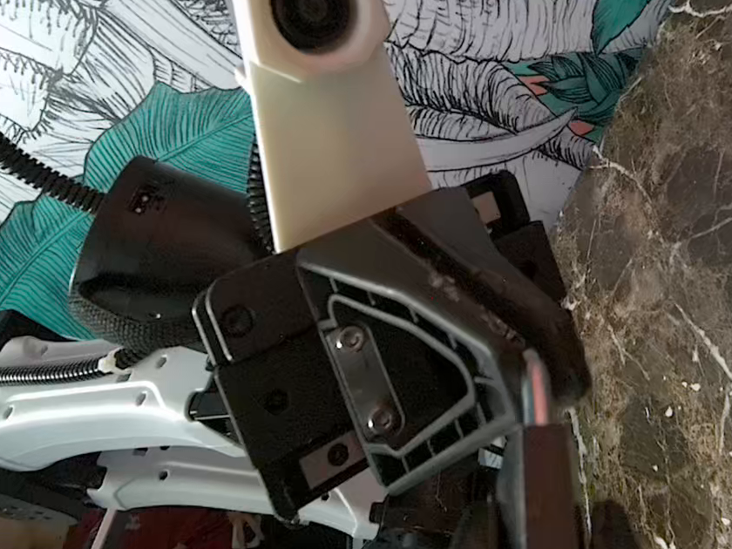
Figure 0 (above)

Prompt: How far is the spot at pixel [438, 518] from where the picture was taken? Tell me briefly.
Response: About 45.6 cm from the camera.

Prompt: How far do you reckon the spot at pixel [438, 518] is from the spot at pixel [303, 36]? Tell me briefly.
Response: Close to 38.0 cm.

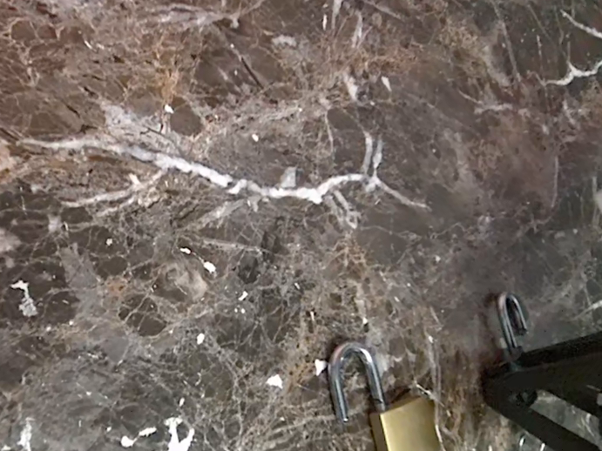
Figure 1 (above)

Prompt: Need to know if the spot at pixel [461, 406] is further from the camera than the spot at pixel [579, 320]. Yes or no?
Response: No

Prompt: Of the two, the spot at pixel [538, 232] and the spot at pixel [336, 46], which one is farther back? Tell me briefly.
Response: I think the spot at pixel [538, 232].

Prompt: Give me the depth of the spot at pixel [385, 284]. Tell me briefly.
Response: Around 31.8 cm.

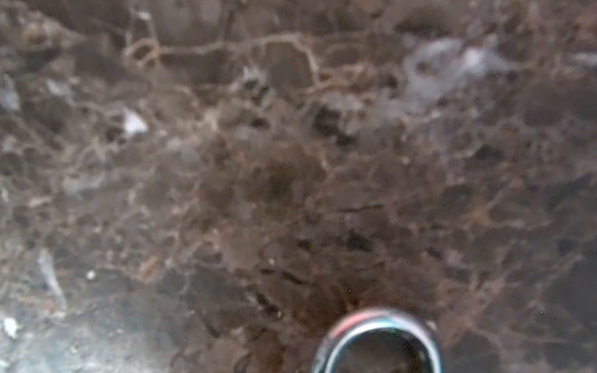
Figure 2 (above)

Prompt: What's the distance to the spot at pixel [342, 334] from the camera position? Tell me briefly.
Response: 8.5 cm from the camera.

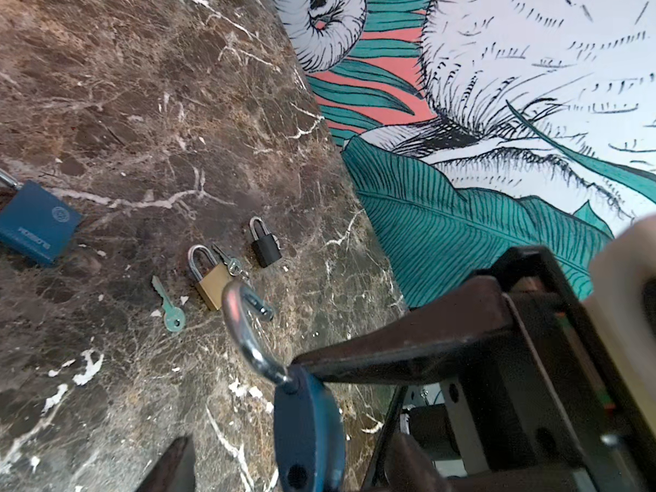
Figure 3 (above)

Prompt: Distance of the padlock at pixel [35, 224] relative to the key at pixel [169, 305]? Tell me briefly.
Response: About 10.2 cm, straight-line.

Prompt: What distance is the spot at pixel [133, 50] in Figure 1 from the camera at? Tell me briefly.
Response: Close to 24.5 cm.

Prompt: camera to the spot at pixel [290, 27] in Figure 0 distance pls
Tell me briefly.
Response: It's about 15.8 cm away.

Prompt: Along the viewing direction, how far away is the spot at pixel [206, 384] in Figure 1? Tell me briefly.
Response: Approximately 22.7 cm.

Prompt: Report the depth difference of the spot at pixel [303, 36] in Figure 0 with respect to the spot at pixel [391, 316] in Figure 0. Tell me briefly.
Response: Looks like 2.9 cm.

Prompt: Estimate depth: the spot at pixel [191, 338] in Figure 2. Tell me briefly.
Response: Somewhere near 8.5 cm.

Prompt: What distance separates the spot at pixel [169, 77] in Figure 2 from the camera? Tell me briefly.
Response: Around 8.3 cm.

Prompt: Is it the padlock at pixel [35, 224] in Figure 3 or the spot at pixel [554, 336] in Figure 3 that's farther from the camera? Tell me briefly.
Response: The padlock at pixel [35, 224] in Figure 3.

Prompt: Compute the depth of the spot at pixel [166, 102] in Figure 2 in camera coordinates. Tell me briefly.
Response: Somewhere near 8.3 cm.

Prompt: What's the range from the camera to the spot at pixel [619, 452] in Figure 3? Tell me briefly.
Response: Its depth is about 11.6 cm.

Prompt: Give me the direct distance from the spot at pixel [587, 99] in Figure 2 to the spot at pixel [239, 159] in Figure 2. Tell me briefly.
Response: Just about 6.2 cm.

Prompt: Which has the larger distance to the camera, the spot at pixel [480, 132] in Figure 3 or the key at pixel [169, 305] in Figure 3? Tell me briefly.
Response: The spot at pixel [480, 132] in Figure 3 is the farther one.

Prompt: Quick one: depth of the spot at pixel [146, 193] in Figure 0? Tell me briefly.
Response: About 24.0 cm from the camera.

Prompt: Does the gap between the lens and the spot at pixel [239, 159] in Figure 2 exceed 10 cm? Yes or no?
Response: No

